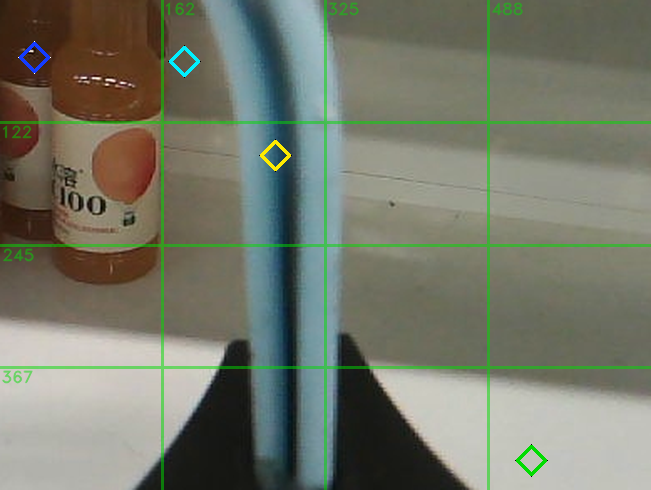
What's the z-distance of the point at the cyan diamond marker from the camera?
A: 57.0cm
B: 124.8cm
A
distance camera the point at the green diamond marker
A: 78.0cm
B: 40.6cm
B
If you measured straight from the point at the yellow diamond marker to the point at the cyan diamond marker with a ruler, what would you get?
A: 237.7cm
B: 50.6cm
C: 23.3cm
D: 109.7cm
B
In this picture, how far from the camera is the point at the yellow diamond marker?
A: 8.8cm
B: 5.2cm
A
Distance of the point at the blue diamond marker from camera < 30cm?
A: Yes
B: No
B
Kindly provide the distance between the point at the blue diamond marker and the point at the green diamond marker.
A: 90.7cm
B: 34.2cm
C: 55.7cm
B
